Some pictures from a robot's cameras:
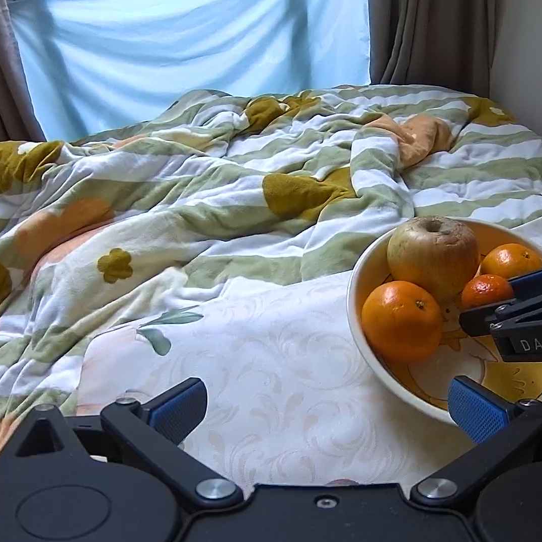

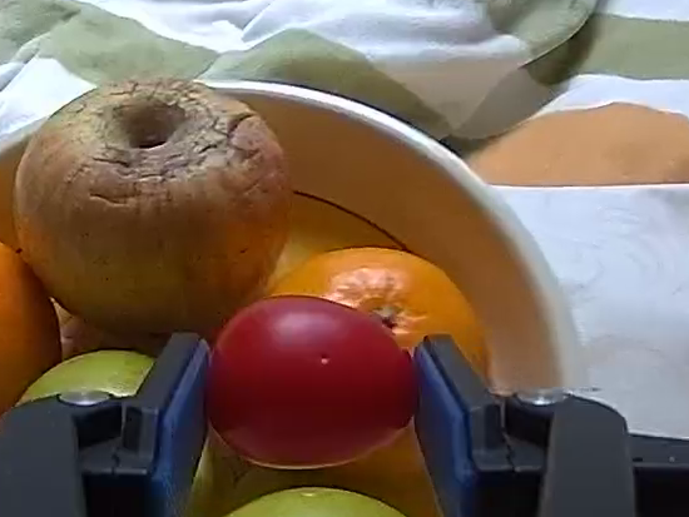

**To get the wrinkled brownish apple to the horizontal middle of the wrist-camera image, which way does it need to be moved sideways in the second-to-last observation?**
Left

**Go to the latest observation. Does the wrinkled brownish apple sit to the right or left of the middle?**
Left

